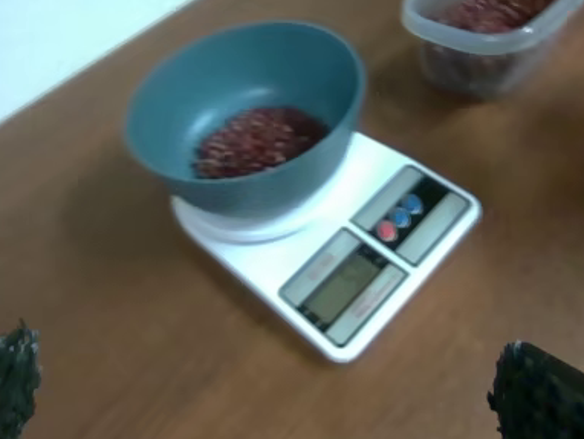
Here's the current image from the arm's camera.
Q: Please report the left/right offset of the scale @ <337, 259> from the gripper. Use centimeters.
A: 4.2 cm right
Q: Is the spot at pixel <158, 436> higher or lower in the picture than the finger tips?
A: lower
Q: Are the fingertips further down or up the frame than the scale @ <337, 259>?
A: down
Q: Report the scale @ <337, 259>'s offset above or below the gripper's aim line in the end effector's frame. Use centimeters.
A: 11.7 cm down
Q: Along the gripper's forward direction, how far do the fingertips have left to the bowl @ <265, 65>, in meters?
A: 0.341 m
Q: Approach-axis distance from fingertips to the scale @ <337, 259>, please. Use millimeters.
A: 209 mm
